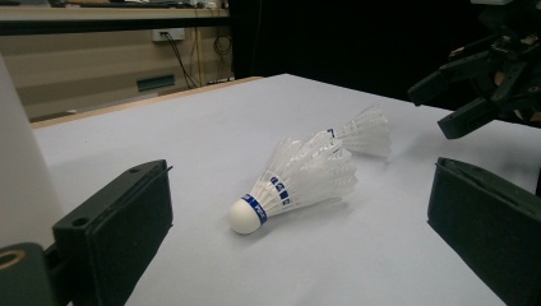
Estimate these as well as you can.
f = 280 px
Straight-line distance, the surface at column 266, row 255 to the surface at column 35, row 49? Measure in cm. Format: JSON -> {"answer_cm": 141.7}
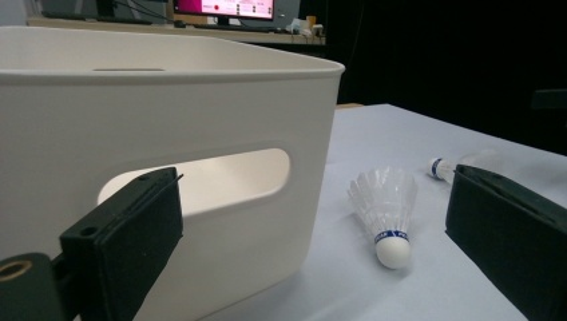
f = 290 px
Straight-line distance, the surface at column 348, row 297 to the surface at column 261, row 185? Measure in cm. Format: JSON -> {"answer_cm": 12.3}
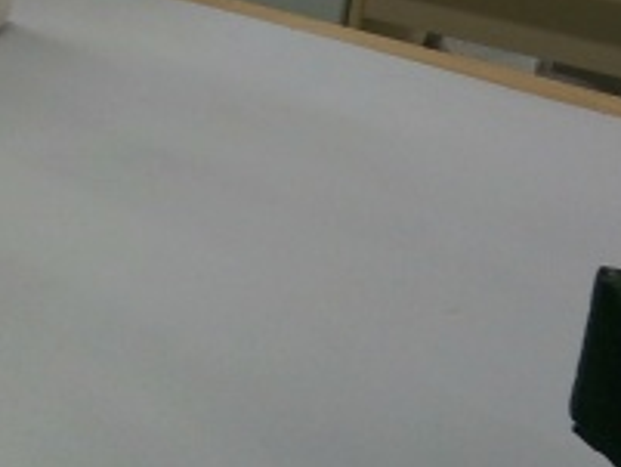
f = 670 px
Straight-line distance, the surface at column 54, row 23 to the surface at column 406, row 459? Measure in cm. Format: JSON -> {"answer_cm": 37.4}
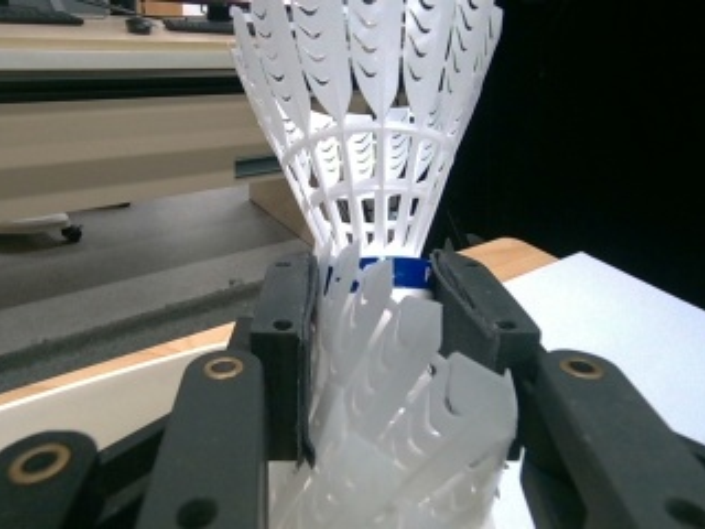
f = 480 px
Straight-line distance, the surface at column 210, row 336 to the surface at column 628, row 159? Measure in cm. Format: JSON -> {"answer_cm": 115.7}
